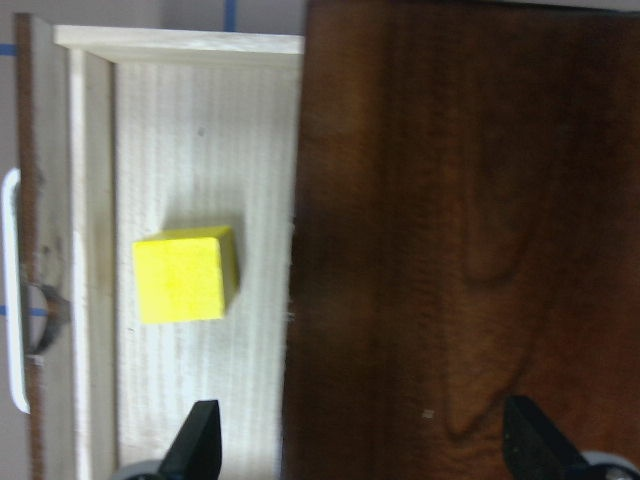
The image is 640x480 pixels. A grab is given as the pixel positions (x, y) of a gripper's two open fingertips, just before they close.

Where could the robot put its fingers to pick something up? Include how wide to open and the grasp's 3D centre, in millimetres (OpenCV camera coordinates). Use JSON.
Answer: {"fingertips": [[132, 263], [248, 283]], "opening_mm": 78, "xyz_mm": [-89, 22, 313]}

